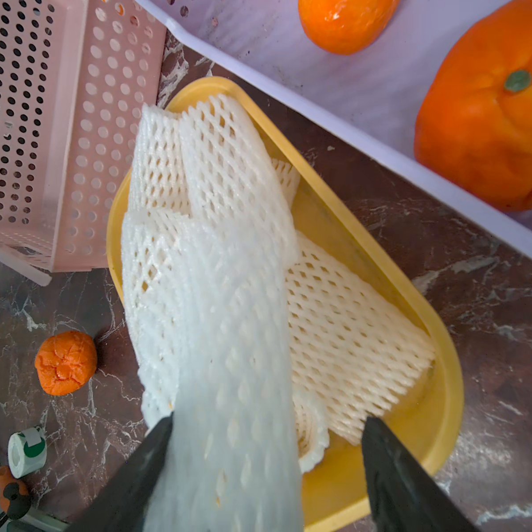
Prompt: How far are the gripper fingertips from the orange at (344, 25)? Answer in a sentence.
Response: Measured from the fingertips, the orange at (344, 25) is 20.4 centimeters away.

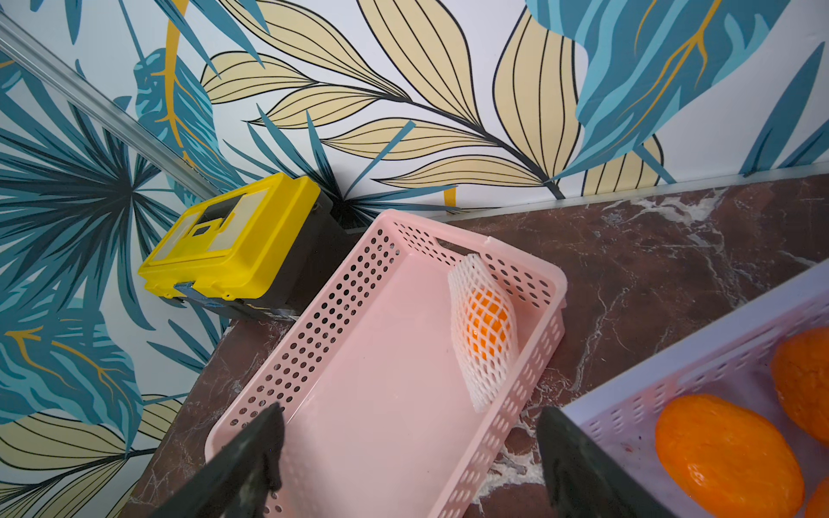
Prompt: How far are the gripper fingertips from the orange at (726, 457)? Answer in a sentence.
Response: Measured from the fingertips, the orange at (726, 457) is 20.2 centimeters away.

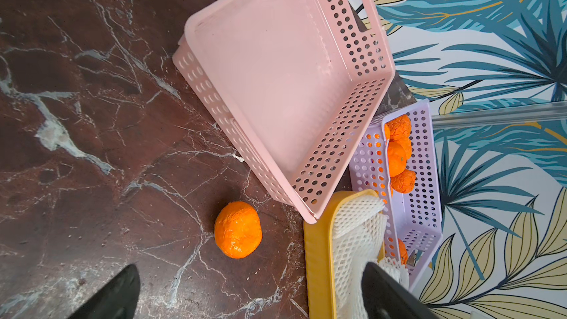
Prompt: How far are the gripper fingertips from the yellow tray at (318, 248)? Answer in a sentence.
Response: Measured from the fingertips, the yellow tray at (318, 248) is 29.4 centimeters away.

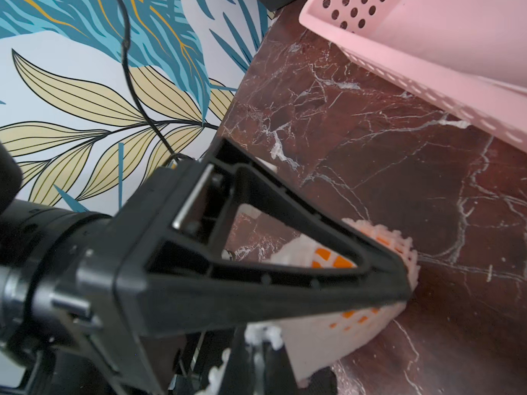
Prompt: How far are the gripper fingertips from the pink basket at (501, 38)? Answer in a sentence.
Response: Measured from the fingertips, the pink basket at (501, 38) is 25.0 centimeters away.

